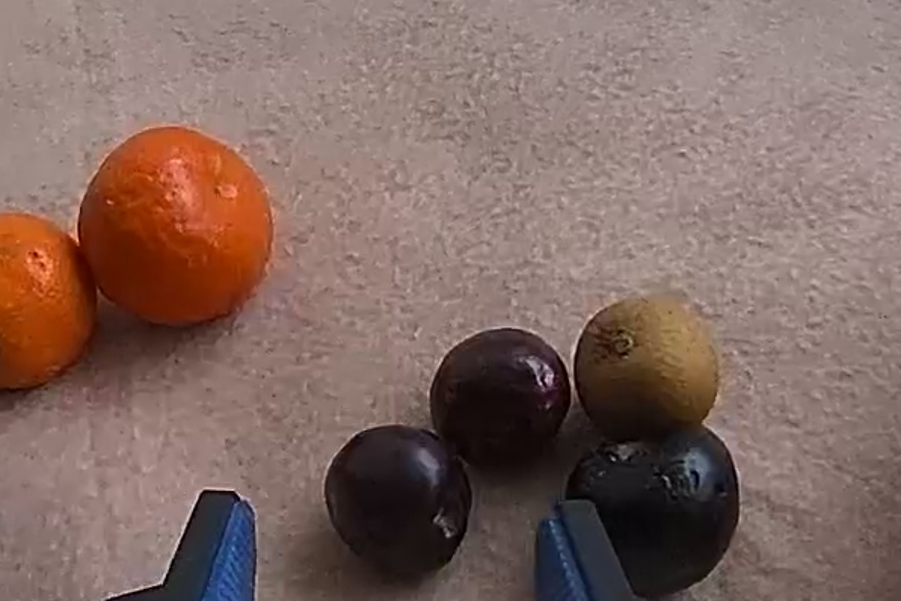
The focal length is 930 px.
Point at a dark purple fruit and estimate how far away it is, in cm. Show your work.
Location: (399, 490)
Edge pixels: (336, 455), (462, 538)
Span in the image = √((462 − 336)² + (538 − 455)²) = 151 px
Actual span ≈ 2.4 cm
Distance from the camera = focal length × actual span ÷ span in the image = 930 × 2.4 ÷ 151 = 14.8 cm
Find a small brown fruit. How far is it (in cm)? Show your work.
Location: (643, 366)
Edge pixels: (574, 375), (718, 357)
Span in the image = √((718 − 574)² + (375 − 357)²) = 145 px
Actual span ≈ 2.4 cm
Distance from the camera = focal length × actual span ÷ span in the image = 930 × 2.4 ÷ 145 = 15.4 cm
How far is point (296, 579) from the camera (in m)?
0.153
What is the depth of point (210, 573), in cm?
10.0
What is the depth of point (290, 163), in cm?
22.2
